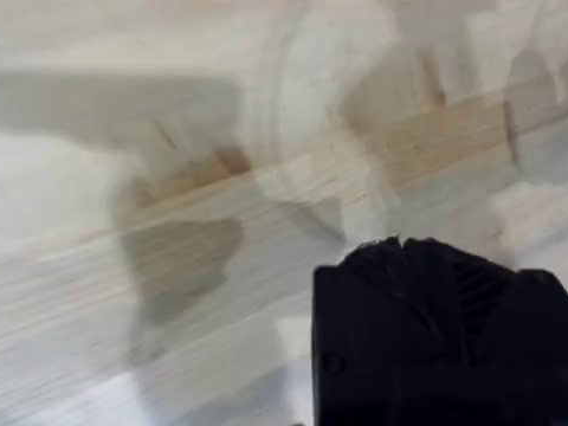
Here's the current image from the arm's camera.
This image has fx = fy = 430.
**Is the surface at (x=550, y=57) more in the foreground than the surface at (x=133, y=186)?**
no

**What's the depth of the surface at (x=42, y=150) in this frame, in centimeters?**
~23.5 cm

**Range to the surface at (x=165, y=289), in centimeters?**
~27.0 cm

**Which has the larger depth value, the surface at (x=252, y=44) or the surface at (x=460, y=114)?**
the surface at (x=460, y=114)

